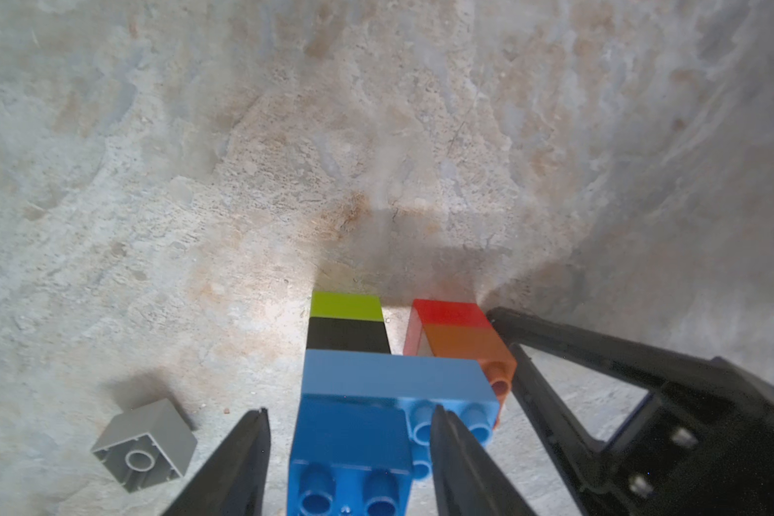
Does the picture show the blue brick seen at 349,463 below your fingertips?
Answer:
yes
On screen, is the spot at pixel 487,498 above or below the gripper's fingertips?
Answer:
below
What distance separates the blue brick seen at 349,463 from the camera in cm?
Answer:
8
